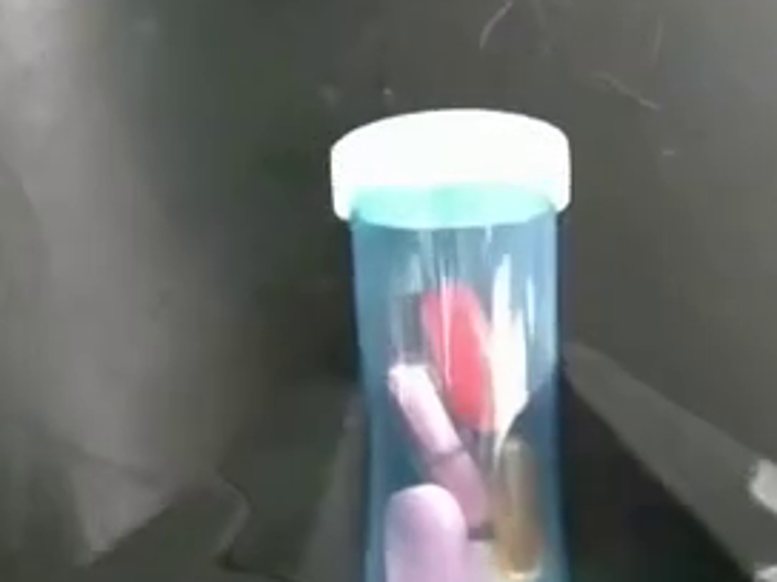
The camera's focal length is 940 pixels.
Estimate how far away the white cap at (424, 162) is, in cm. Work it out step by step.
Real span ≈ 2.5 cm
Opposite edges: (331, 166), (571, 157)
Span in the image = √((571 - 331)² + (166 - 157)²) = 240 px
Distance = focal length × real span / span in the image = 940 × 2.5 / 240 = 9.8 cm
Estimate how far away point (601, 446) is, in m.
0.083
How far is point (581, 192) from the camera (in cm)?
10.9
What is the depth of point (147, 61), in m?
0.112
